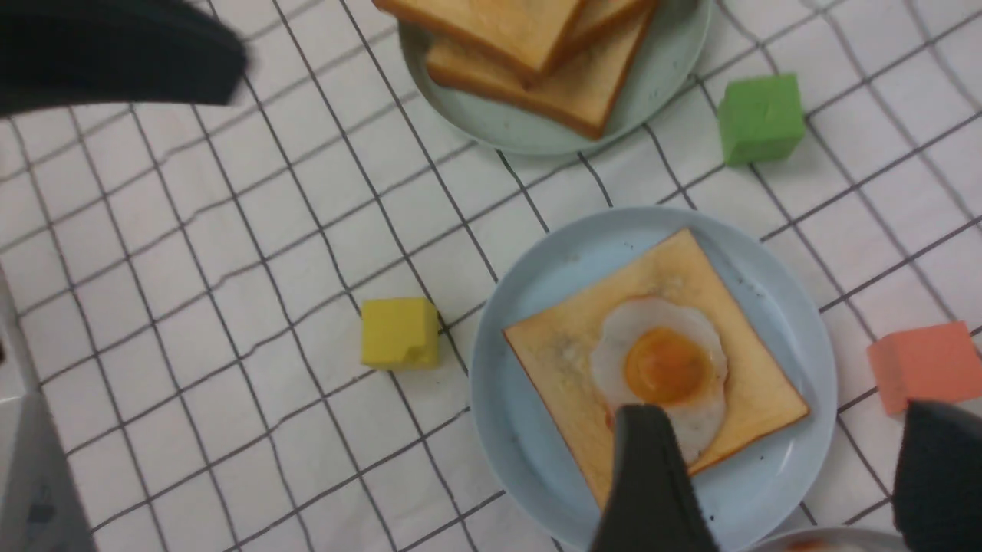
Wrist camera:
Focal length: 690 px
Q1. i wonder if the yellow block at (400, 324) is wider than 2 cm
A1. Yep

Q2. Of the grey plate at (495, 123) and the light blue plate at (752, 489), which lies nearer to the camera? Answer in a sentence.
A2. Measured from the camera, the closer of the grey plate at (495, 123) and the light blue plate at (752, 489) is the light blue plate.

Q3. Say how far the light blue plate at (752, 489) is from the grey plate at (495, 123). Answer in a sentence.
A3. The vector from the light blue plate at (752, 489) to the grey plate at (495, 123) has a length of 25.7 cm.

Q4. Report the depth value at the green block at (762, 117). Answer in a sentence.
A4. The depth at the green block at (762, 117) is 37.5 cm.

Q5. Tell me the distance from the viewpoint to the salmon block at (925, 363). Answer in a sentence.
A5. Seen from the camera, the salmon block at (925, 363) lies at a depth of 33.5 cm.

